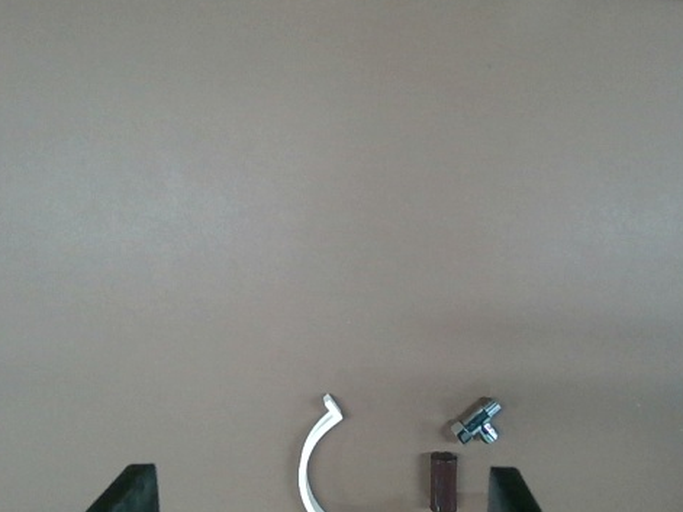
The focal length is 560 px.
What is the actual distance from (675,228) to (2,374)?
2.510ft

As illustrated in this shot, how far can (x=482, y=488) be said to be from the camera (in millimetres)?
617

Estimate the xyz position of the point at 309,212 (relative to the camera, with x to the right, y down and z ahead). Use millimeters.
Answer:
(-34, -47, 620)

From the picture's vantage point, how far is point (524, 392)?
619 mm

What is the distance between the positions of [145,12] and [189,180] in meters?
0.186

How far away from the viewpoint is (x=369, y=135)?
0.622 meters

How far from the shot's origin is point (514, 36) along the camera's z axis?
24.57 inches

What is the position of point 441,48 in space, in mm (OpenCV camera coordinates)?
(110, -226, 623)

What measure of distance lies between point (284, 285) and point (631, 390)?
41.0cm

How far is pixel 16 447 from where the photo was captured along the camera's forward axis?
614 mm

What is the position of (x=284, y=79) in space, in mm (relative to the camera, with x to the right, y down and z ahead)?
(-61, -191, 622)

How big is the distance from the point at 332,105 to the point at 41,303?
1.261 feet

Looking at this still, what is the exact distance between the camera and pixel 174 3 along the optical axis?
62.2 centimetres

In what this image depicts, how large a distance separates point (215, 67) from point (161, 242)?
0.198m

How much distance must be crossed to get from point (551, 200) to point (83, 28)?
0.542m

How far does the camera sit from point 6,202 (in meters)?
0.618

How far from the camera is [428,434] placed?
61.8 cm

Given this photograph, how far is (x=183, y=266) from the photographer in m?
0.618
